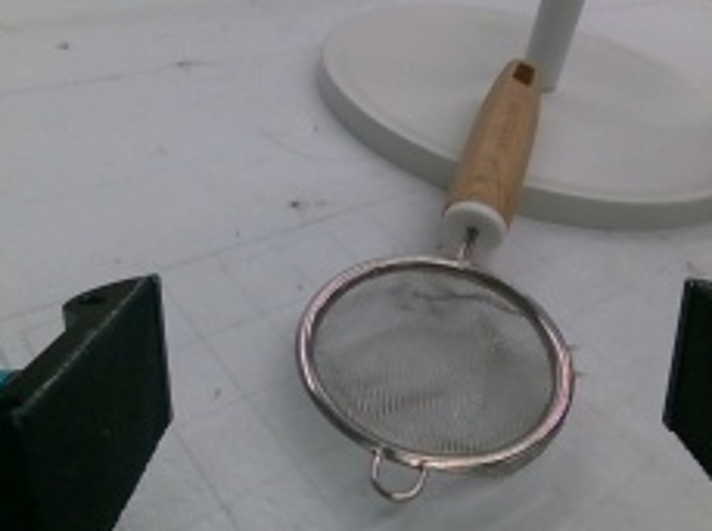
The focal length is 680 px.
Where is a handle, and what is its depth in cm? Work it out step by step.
Position in the image: (499, 150)
Edges: (467, 144), (526, 164)
Apparent size = √((526 − 467)² + (164 − 144)²) = 62 px
True size ≈ 2.1 cm
Depth = focal length × true size / apparent size = 680 × 2.1 / 62 = 23.0 cm
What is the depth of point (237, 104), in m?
0.295
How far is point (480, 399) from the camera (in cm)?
18.1
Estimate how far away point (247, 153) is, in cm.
26.3
